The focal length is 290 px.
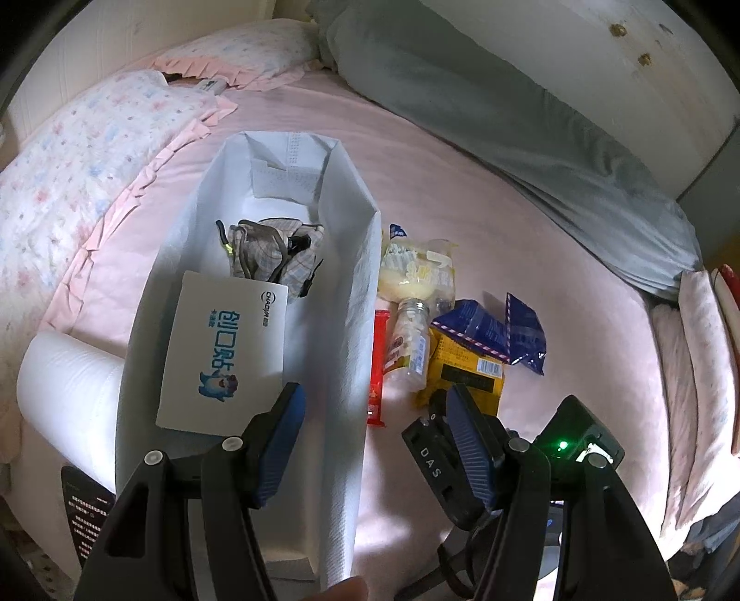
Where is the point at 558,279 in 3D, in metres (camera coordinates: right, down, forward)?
(0.292, -0.056, 0.386)

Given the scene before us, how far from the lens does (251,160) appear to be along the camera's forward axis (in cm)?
22.8

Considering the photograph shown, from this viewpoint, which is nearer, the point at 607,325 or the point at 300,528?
the point at 300,528

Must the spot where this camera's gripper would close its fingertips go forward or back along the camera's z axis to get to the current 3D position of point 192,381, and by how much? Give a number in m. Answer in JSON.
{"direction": "back", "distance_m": 0.026}

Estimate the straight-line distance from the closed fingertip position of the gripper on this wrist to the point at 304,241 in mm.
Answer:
107

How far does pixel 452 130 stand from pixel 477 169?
0.100 meters

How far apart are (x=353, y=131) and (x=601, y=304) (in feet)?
1.763

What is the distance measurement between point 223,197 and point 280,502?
0.835ft

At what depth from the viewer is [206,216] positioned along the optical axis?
17.9 centimetres

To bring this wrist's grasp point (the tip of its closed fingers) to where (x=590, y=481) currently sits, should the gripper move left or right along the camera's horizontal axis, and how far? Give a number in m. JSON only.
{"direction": "right", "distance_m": 0.062}

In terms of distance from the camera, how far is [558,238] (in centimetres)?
44.9

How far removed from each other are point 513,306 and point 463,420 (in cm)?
22.7

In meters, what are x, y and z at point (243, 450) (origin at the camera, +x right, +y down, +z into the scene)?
(-0.039, 0.040, 0.071)

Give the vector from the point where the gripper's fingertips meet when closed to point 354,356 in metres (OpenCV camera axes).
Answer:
(-0.010, -0.014, 0.010)

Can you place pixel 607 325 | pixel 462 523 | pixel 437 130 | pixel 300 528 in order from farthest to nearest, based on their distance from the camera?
pixel 437 130 > pixel 607 325 > pixel 300 528 > pixel 462 523

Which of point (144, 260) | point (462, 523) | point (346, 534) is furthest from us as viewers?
point (144, 260)

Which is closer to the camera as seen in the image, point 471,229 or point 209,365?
point 209,365

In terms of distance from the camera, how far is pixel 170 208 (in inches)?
9.89

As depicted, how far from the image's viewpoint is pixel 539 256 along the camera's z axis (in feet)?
1.290

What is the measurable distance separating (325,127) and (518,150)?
363 millimetres

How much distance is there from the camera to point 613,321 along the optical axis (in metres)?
0.397

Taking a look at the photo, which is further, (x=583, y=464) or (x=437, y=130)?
(x=437, y=130)

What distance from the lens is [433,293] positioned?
0.858ft

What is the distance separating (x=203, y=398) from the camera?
0.338ft

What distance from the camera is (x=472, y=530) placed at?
0.112m

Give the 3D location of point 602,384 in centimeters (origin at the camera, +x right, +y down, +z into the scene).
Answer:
(33.7, 10.4, 31.5)

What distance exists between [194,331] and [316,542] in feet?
0.556
